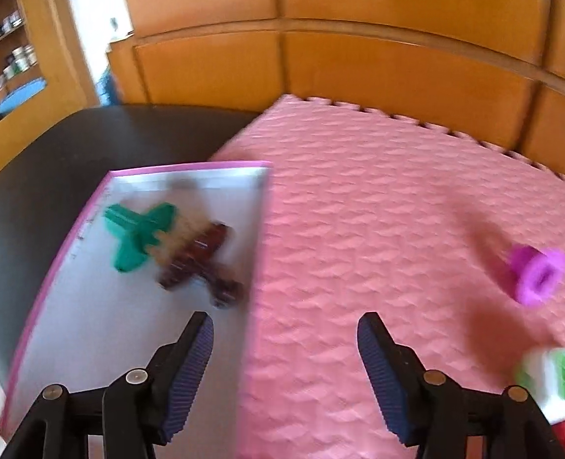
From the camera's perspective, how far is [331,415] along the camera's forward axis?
0.536ft

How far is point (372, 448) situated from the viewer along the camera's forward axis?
0.145 m

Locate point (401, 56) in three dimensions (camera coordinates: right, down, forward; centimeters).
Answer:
(16.2, -23.8, 34.4)

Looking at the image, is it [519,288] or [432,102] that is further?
[432,102]

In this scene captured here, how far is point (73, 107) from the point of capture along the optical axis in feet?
4.844

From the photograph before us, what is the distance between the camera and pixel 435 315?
20.2 cm

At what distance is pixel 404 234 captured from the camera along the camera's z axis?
257 millimetres

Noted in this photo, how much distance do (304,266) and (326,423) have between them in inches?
4.86

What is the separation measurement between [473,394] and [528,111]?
414 mm

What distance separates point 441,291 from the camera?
215mm

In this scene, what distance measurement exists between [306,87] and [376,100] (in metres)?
0.116

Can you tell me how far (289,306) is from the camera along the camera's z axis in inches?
8.63

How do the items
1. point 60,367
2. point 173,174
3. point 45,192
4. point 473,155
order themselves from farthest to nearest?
point 45,192, point 473,155, point 173,174, point 60,367

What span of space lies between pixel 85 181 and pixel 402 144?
0.492 meters

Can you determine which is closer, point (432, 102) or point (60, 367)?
point (60, 367)

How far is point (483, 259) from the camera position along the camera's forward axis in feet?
0.756

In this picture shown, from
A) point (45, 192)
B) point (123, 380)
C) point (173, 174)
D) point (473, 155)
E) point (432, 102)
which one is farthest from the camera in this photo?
point (45, 192)

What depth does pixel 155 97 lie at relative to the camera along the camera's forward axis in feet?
2.088

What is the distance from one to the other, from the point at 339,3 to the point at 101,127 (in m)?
0.576

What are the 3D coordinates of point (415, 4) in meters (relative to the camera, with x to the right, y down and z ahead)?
(0.168, -0.288, 0.279)

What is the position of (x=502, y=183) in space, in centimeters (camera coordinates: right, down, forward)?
(26.7, -5.8, 29.5)

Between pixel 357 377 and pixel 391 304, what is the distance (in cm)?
6.3

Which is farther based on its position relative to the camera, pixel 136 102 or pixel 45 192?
pixel 136 102
